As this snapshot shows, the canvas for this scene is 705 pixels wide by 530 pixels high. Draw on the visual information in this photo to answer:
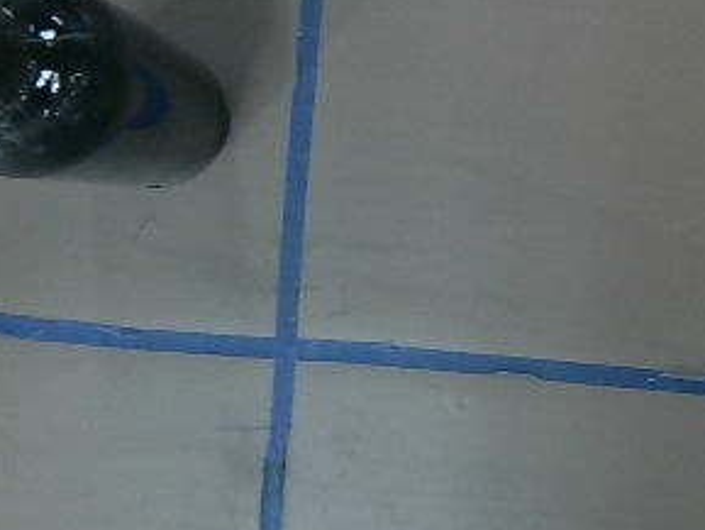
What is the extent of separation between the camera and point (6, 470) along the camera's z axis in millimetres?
553

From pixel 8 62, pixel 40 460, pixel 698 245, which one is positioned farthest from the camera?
pixel 40 460

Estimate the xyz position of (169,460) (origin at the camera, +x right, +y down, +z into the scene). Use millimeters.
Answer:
(-85, 91, 542)

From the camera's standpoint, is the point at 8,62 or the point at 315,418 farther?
the point at 315,418

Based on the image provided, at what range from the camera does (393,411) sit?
1.732 feet

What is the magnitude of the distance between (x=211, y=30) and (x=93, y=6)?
14.7 centimetres

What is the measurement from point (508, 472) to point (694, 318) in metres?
0.112

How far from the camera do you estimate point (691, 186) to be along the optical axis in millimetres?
507

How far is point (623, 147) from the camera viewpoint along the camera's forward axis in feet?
1.677

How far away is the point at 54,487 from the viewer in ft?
1.804

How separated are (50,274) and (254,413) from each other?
11.5 cm

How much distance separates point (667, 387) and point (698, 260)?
2.40 inches

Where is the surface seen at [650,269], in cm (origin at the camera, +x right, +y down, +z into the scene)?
(13.7, 0.2, 51.0)

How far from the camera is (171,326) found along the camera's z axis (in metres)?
0.541

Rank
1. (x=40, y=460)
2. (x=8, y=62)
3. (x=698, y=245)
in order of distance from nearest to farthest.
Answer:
(x=8, y=62), (x=698, y=245), (x=40, y=460)

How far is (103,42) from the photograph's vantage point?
389 mm

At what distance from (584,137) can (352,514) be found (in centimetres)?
20.6

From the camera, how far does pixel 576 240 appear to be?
0.515 meters

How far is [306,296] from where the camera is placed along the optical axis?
0.532 m

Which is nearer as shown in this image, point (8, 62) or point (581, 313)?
point (8, 62)

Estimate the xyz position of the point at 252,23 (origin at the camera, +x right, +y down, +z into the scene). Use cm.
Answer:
(-4.5, -11.2, 53.3)

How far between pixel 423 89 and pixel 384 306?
102mm
